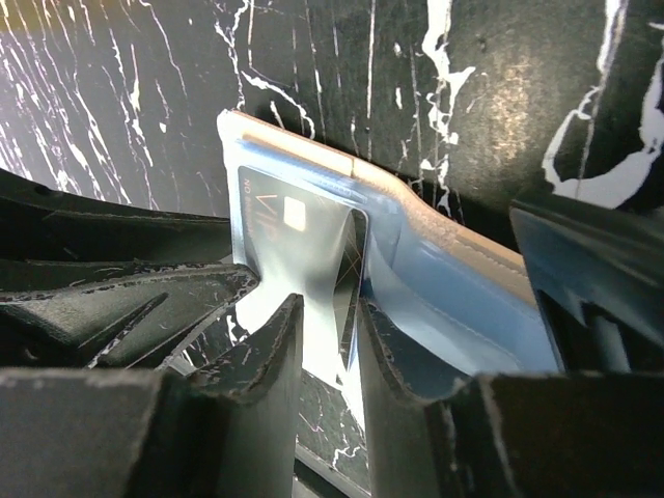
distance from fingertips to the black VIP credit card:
2.7 centimetres
